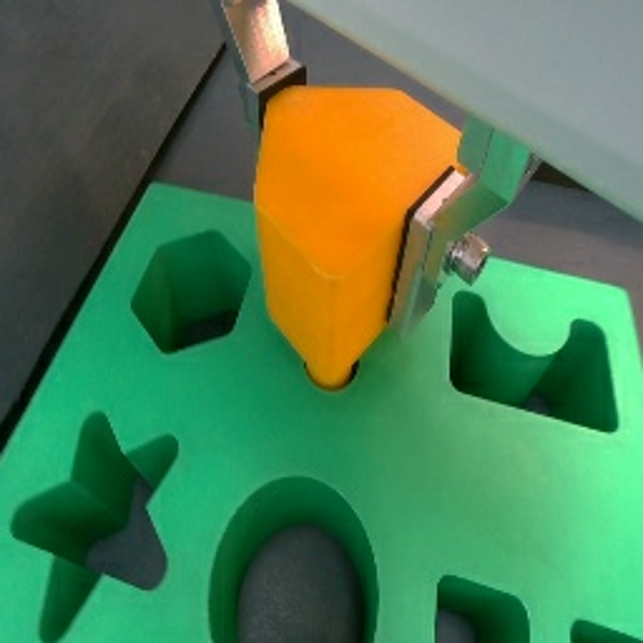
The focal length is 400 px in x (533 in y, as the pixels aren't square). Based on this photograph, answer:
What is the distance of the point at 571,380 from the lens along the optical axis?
0.589 ft

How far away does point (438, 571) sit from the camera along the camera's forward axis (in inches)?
4.84

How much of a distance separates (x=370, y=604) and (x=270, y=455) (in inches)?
2.07

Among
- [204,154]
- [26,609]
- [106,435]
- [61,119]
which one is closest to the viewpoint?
[26,609]

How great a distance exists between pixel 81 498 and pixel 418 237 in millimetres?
140

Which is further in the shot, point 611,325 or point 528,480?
point 611,325

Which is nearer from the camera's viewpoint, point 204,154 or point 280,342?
point 280,342

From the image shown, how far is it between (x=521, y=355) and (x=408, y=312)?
63mm

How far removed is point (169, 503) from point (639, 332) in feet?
0.818

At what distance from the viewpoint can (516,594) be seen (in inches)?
4.72

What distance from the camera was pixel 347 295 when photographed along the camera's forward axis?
4.25 inches

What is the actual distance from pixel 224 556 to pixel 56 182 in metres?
0.191

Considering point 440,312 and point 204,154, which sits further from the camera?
point 204,154

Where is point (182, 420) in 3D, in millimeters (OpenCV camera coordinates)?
(-49, 27, 146)

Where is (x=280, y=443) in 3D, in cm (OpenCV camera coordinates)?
(-1.2, 3.2, 14.2)

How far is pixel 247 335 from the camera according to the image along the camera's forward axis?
162 mm

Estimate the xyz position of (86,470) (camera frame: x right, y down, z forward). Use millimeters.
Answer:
(-86, 42, 147)

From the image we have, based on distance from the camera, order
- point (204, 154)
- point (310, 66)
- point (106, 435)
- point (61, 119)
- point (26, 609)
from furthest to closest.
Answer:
point (310, 66) > point (204, 154) > point (61, 119) > point (106, 435) > point (26, 609)

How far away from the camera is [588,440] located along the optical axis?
0.460ft

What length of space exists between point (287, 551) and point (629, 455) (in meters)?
0.133

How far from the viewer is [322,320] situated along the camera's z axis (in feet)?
0.370

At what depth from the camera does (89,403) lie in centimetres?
15.0

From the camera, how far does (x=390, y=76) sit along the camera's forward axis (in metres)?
0.328
